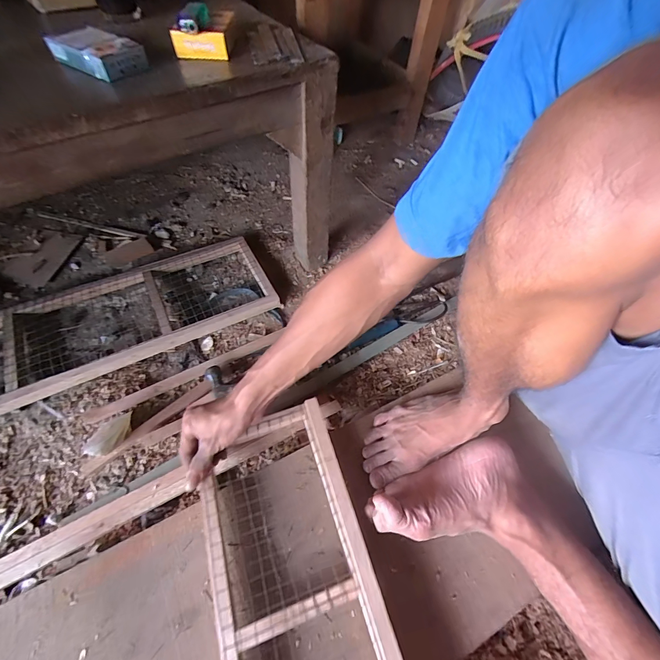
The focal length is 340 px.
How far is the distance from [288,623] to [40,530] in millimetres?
346

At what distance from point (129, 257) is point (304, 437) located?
1.730 ft

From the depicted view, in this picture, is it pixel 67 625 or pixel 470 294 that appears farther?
pixel 67 625

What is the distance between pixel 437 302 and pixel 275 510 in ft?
1.467

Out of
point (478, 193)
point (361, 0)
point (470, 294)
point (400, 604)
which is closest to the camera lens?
point (470, 294)

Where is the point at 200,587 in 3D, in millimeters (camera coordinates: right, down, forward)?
(-148, 294, 383)

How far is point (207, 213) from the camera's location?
2.582ft

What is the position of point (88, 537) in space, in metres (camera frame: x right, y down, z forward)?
(-0.303, 0.260, 0.421)

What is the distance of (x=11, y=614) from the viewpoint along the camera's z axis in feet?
1.186

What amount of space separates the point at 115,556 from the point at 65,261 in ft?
1.895

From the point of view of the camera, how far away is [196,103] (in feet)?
1.187

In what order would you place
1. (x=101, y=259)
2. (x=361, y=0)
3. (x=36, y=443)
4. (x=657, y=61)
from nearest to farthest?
(x=657, y=61)
(x=36, y=443)
(x=101, y=259)
(x=361, y=0)

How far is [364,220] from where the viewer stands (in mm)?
781

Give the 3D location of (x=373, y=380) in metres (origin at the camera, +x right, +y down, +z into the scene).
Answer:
(0.074, 0.085, 0.566)

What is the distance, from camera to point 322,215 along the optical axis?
1.970 feet

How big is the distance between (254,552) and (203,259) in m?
0.532

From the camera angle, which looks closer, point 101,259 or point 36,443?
point 36,443

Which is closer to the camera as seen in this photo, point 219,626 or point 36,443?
point 219,626

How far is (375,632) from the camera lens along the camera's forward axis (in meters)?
0.341

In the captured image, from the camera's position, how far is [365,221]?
77.8cm

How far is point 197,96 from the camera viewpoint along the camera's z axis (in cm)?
35.7

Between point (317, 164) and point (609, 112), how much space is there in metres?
0.437

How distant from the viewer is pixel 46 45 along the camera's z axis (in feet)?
1.186
